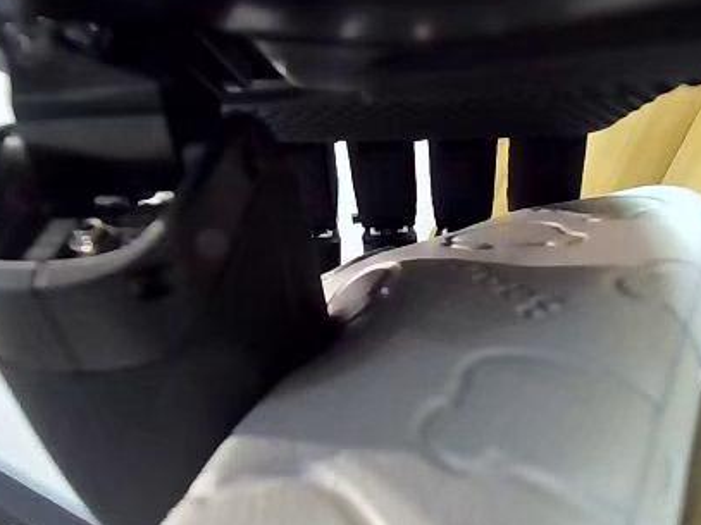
Question: Could you work out the distance between the spot at (417, 109) and the spot at (235, 159) in millimeters? Number only.
Answer: 30

Question: What depth does the camera see the spot at (126, 517) at in millimeters? Number only.
Answer: 67

Question: Tell me: the spot at (30, 290) or the spot at (417, 109), which is nearer the camera?
Answer: spot at (30, 290)

Question: The spot at (235, 159) is how far from the camera in millimeters? Number only.
Answer: 54

Question: Let me know the depth of the spot at (514, 322). (in millimeters) Number only.
Answer: 64

Question: Estimate the camera's range to the spot at (479, 279). (in millimeters) Number only.
Answer: 73

Question: Tell me the distance from the camera to the spot at (42, 441). (in millimeters) Number only.
Answer: 62

